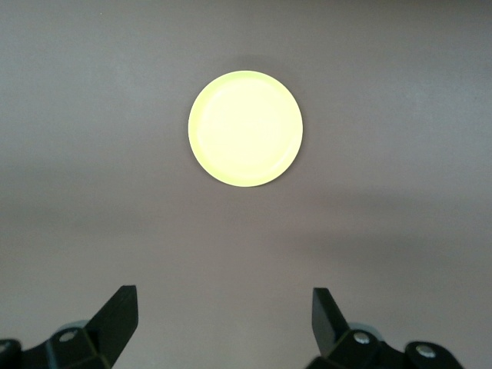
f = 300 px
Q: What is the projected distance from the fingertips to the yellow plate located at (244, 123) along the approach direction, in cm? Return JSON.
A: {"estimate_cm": 35.0}
